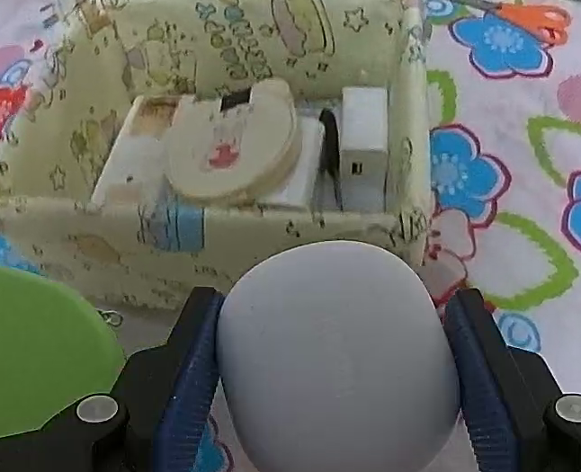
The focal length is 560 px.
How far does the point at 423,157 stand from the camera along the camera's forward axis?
0.696 ft

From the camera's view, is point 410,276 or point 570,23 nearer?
point 410,276

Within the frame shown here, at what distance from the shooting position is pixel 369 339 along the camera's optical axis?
0.349 ft

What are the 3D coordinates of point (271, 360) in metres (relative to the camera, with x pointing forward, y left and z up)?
(0.108, 0.004, -0.025)

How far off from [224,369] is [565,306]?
224 mm

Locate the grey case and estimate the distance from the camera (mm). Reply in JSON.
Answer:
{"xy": [336, 357], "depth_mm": 106}

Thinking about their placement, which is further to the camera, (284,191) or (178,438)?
(284,191)

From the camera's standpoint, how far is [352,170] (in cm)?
29.5

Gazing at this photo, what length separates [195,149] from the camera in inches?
11.08

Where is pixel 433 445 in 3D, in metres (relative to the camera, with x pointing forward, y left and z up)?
(0.101, -0.027, -0.042)

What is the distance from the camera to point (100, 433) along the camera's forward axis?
0.254 feet

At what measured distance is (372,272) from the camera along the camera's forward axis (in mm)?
112

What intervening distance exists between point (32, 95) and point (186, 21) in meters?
0.101

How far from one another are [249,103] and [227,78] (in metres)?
0.055

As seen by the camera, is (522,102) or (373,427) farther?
(522,102)

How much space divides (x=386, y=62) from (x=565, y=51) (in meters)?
0.171

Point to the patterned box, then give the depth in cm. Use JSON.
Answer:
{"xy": [107, 258], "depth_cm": 24.0}

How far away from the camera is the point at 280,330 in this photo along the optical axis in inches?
4.32

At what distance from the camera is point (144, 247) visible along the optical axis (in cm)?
22.1
